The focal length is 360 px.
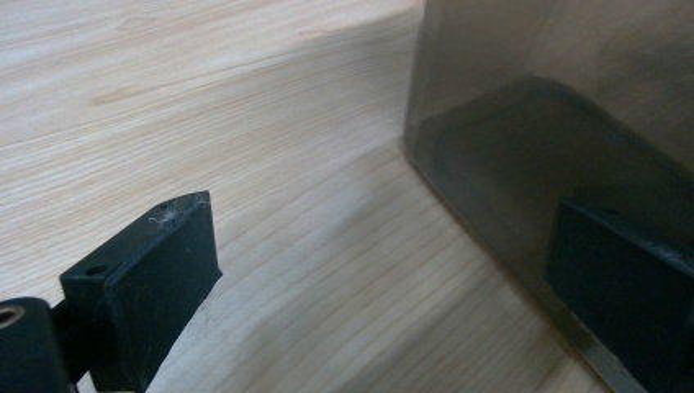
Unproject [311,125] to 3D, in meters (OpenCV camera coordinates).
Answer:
(-0.017, -0.035, 0.175)

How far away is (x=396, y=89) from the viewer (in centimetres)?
19.6

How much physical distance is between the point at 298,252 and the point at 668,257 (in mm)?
107

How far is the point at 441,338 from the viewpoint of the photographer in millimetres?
124

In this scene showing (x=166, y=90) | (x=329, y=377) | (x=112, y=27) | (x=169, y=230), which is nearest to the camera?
(x=169, y=230)

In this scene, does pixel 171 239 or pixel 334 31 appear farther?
pixel 334 31

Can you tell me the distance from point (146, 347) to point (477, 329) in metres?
0.105

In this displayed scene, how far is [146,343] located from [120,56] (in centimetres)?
18.4

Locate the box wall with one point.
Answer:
(555,81)

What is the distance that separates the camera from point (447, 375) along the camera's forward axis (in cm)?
11.7

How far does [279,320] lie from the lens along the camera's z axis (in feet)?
0.401

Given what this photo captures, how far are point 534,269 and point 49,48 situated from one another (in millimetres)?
261

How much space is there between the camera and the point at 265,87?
0.615ft

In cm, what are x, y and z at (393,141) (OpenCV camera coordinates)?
(2.3, -2.7, 17.4)

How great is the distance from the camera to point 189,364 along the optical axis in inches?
4.42

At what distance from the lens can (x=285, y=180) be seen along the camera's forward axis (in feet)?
0.509

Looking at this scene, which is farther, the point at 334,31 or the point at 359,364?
the point at 334,31

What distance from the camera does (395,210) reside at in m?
0.152
